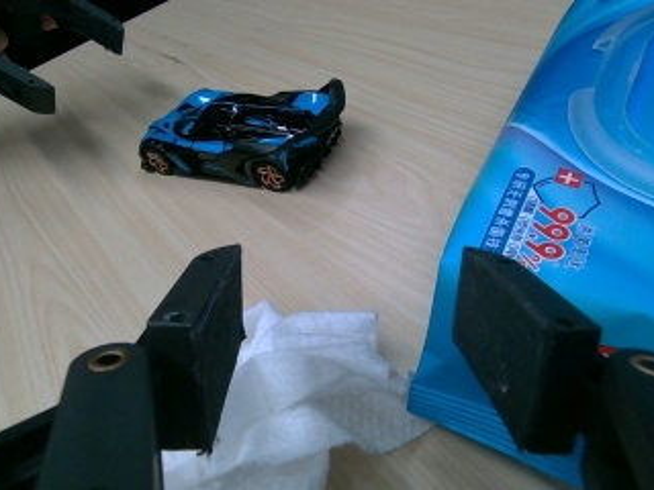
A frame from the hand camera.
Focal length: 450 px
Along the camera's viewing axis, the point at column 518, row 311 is 3.0 inches out.
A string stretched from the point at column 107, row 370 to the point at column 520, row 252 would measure 3.9 inches.
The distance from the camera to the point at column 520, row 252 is 4.6 inches.
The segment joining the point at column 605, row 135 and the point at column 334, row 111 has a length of 5.8 inches.
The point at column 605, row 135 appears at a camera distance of 5.5 inches.
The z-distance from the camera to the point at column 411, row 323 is 7.2 inches.
